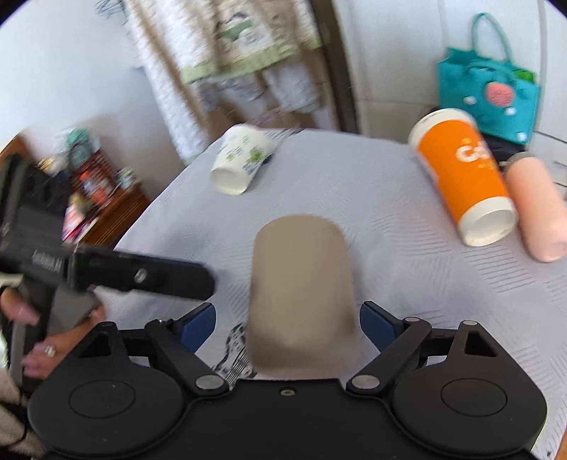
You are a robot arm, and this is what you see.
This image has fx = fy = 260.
Along the camera's viewing axis, point column 163, row 74 is 68.2 cm out.
Comparing how far point column 104, row 101 and point column 133, row 143 are from the camera, the farther is point column 133, row 143.
How much farther point column 187, row 334 is than point column 451, row 334 from the camera: 2.4 cm.
Point column 123, row 126 and point column 133, row 143 are 11.6 cm apart.
From the look of it, point column 123, row 126 is 106.3 cm from the camera.
Going straight from point column 451, row 334 to point column 163, row 74 covers 98.6 cm.
The direct distance between point column 222, row 430 and point column 104, row 101 works out to 146.5 cm.
The range from the camera to point column 222, row 430 is 4.2 cm.
